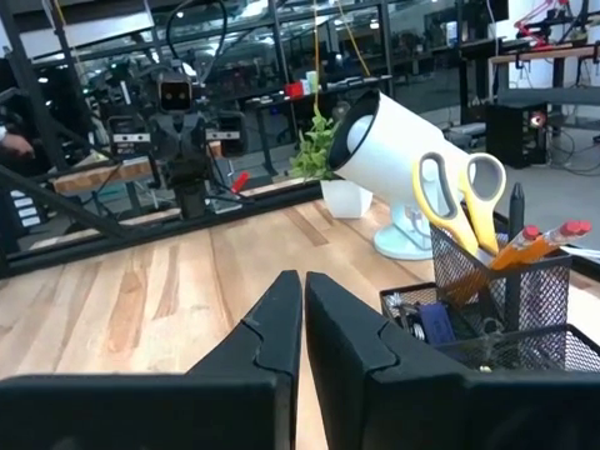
What is the distance between the camera and the dark pen at (519, 206)? Roughly is fine. Reply in plain English. Answer: Close to 31 cm.
What is the distance between the camera and the spot at pixel (476, 123)? Roughly is fine. Reply in plain English. Answer: Close to 416 cm.
What is the distance between the camera and the spot at pixel (286, 266)? Roughly is fine. Reply in plain English. Answer: Close to 54 cm.
